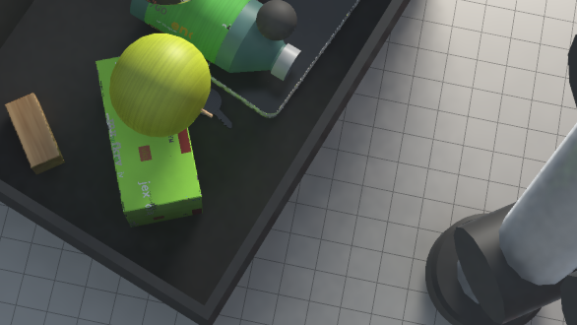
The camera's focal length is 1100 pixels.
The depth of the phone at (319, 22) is 99.2 centimeters.
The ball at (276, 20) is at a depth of 89.6 centimeters.
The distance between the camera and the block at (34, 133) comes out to 93.2 centimeters.
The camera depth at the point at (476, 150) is 98.7 centimeters.
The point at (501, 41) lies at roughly 101.0 centimeters from the camera.
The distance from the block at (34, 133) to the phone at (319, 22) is 27.2 centimeters.
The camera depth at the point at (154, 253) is 94.5 centimeters.
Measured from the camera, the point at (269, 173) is 96.7 centimeters away.
